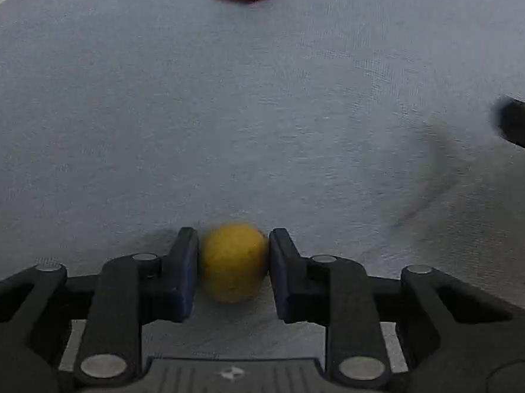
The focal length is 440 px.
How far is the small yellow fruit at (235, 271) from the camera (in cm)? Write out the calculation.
Physical size ≈ 2.6 cm
Edges: (235, 223), (235, 303)
Size in pixels = 303 − 223 = 80 px
Depth = focal length × physical size / size in pixels = 440 × 2.6 / 80 = 14.3 cm
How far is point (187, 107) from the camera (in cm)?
19.6
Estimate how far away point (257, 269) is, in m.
0.134
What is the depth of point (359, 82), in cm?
20.9
